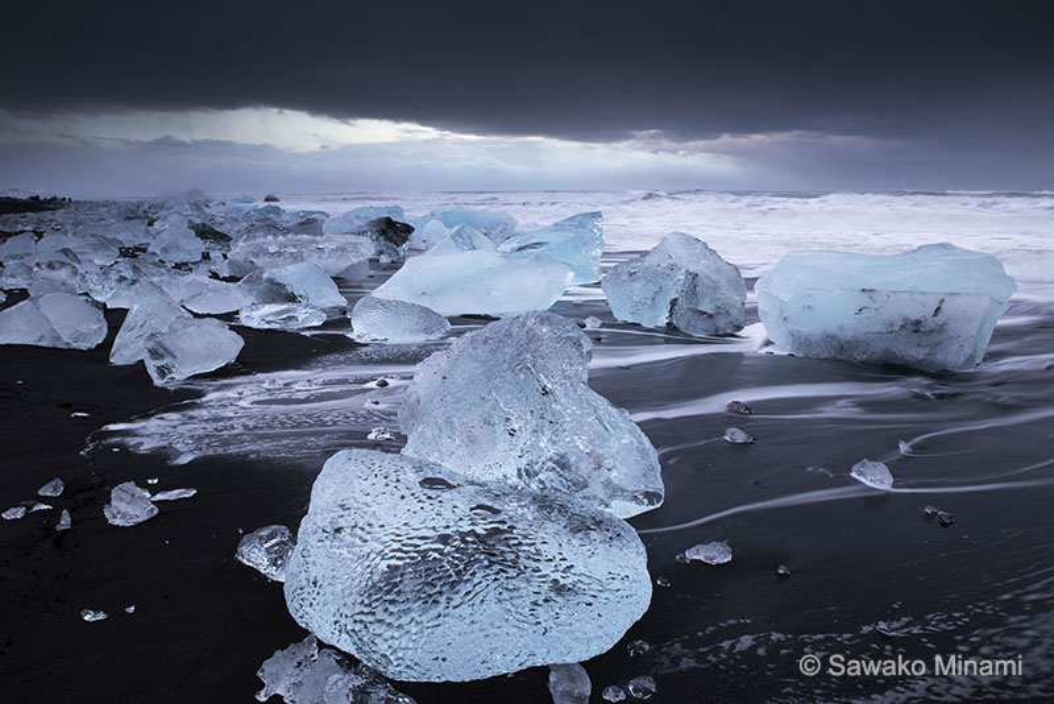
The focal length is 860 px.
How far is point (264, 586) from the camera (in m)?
1.764
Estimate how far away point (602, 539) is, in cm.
166.8
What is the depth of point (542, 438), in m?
2.130
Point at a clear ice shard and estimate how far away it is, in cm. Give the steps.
Location: (459, 571)
Opposite edges: (295, 550), (648, 595)
Apparent size = √((648 − 295)² + (595 − 550)²) = 356 px
Actual size ≈ 65.0 cm
Distance = focal length × actual size ÷ apparent size = 860 × 65.0 ÷ 356 = 157.0 cm
